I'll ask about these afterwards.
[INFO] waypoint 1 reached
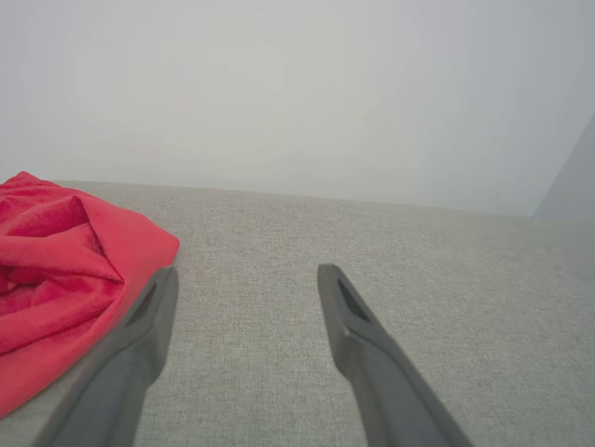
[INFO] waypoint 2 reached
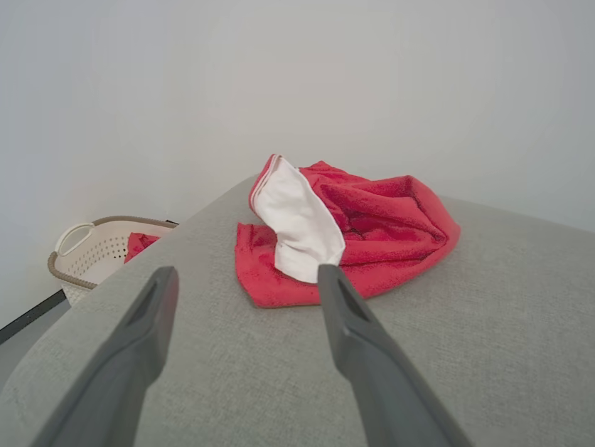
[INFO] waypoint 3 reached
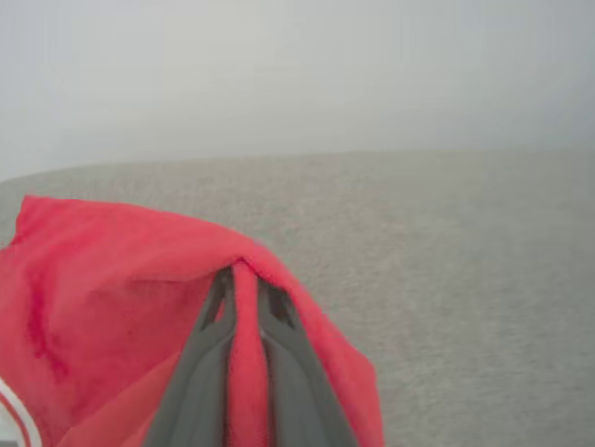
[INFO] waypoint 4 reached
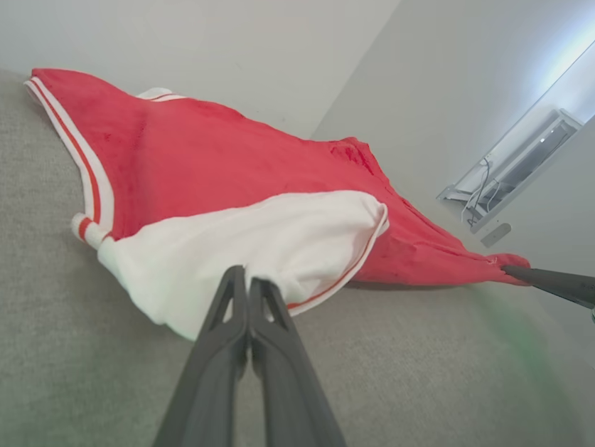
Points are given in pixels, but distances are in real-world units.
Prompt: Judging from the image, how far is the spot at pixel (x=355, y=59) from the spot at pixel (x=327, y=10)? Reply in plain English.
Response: The spot at pixel (x=355, y=59) and the spot at pixel (x=327, y=10) are 13.0 centimeters apart.

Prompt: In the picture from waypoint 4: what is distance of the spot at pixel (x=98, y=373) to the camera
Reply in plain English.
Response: From the lens, the spot at pixel (x=98, y=373) is about 13.3 centimeters away.

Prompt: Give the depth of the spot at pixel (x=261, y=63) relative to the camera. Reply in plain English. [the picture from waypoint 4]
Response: The spot at pixel (x=261, y=63) has a depth from the camera of 60.4 centimeters.

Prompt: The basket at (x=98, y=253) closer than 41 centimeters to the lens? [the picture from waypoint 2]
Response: No.

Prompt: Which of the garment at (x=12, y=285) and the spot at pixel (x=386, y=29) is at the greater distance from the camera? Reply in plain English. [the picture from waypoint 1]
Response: Of the garment at (x=12, y=285) and the spot at pixel (x=386, y=29), the one farther from the camera is the spot at pixel (x=386, y=29).

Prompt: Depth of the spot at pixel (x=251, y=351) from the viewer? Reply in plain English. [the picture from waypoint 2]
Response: The spot at pixel (x=251, y=351) lies at roughly 25.5 centimeters from the camera.

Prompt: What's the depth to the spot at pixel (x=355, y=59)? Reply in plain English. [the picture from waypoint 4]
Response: Relative to the camera, the spot at pixel (x=355, y=59) sits at a depth of 72.1 centimeters.

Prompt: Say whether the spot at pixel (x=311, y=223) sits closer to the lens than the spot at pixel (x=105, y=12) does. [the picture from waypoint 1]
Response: Yes.

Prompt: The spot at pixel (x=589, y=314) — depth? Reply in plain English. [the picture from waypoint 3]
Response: Relative to the camera, the spot at pixel (x=589, y=314) sits at a depth of 22.3 centimeters.

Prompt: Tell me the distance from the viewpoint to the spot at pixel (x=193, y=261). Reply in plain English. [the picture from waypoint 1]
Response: As far as I can tell, the spot at pixel (x=193, y=261) is 29.7 centimeters from the camera.

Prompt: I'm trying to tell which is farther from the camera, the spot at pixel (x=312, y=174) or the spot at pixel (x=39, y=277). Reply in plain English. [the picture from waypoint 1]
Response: Checking the spot at pixel (x=312, y=174) against the spot at pixel (x=39, y=277), the farther from the camera turns out to be the spot at pixel (x=312, y=174).

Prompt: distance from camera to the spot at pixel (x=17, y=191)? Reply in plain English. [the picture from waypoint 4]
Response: The spot at pixel (x=17, y=191) is at a depth of 17.5 centimeters.

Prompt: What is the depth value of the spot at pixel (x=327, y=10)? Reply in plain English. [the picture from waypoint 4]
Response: The image puts the spot at pixel (x=327, y=10) at a depth of 61.3 centimeters.

